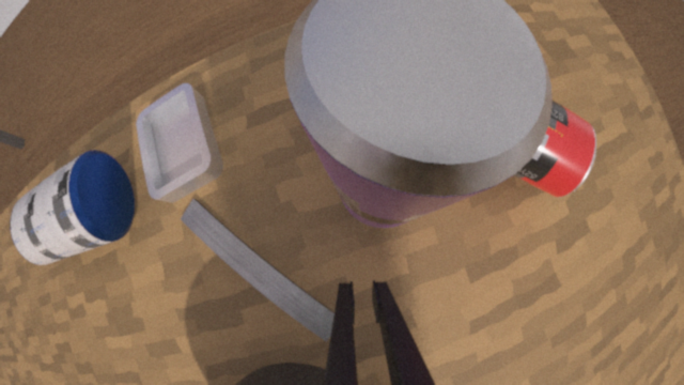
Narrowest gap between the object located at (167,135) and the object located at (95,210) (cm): 2 centimetres
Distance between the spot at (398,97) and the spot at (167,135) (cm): 20 centimetres
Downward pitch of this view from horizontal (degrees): 80°
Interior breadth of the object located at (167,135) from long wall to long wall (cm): 4 centimetres
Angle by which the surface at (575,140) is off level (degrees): 9°
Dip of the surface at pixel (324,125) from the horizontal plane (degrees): 45°
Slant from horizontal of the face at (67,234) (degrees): 49°
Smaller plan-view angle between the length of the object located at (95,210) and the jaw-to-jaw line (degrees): 15°
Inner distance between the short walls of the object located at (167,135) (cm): 6 centimetres
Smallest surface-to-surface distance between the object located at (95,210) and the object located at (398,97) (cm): 15 centimetres
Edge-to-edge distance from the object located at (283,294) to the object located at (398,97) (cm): 5 centimetres
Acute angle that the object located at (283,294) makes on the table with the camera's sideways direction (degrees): 36°
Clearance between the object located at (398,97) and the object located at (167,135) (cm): 8 centimetres
